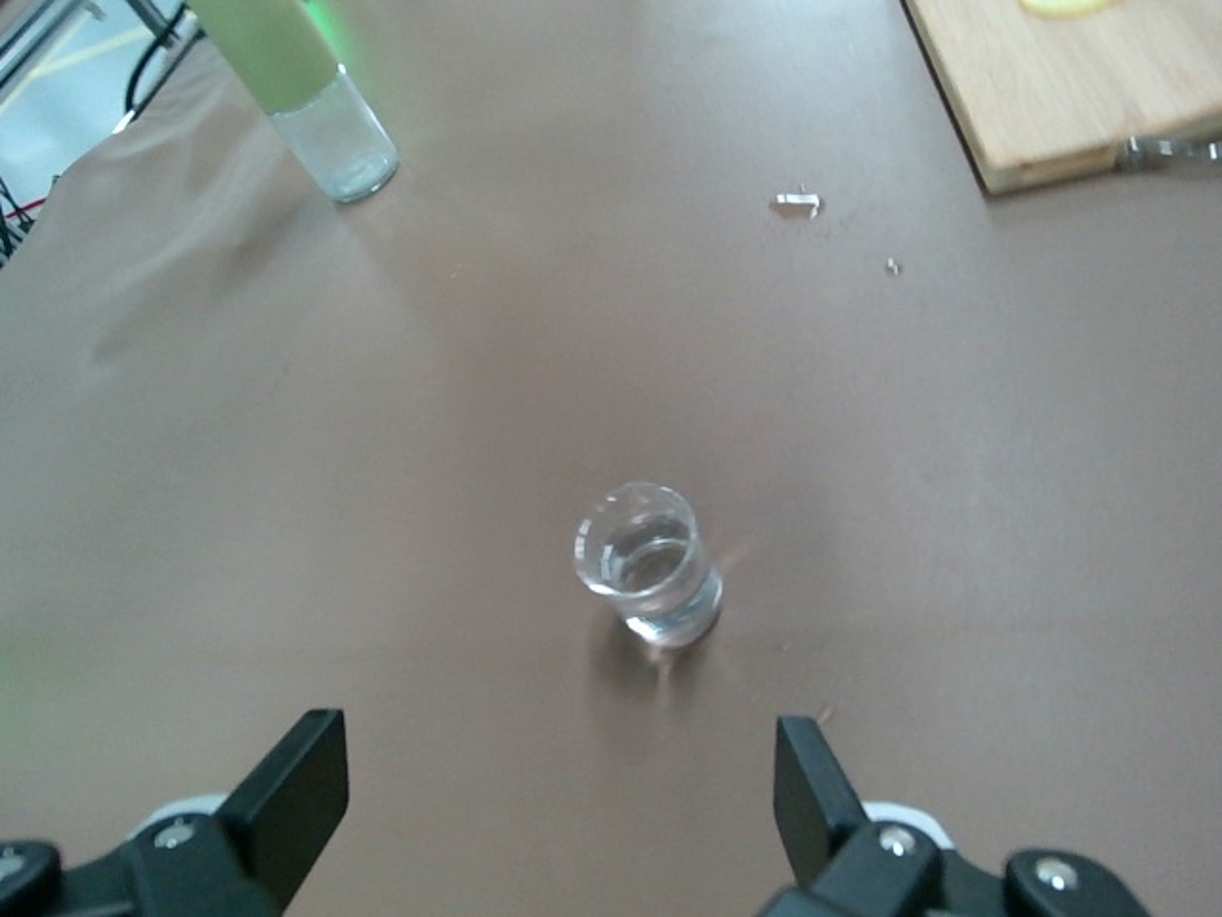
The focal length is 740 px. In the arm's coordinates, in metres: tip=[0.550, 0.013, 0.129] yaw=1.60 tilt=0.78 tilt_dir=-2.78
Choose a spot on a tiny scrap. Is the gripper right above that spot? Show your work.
Tiny scrap: pixel (799, 199)
Spot straight below the gripper: (705, 826)
Error right in the picture ~ 0.089 m
Error up in the picture ~ 0.337 m
Picture right, in the arm's axes = (cos(yaw), sin(yaw)) = (cos(1.60), sin(1.60)) = (-0.029, 1.000)
Picture up, in the arm's axes = (-sin(yaw), cos(yaw)) = (-1.000, -0.029)
Move = error right * picture right + error up * picture up = 0.089 * (-0.029, 1.000) + 0.337 * (-1.000, -0.029) = (-0.340, 0.079) m
New position = tip + move = (0.550, 0.013) + (-0.340, 0.079) = (0.210, 0.092) m
Length of the move = sqrt((-0.340)**2 + 0.079**2) = 0.349 m
Lined up (within 0.02 m)? 0.349 >= 0.02, so no
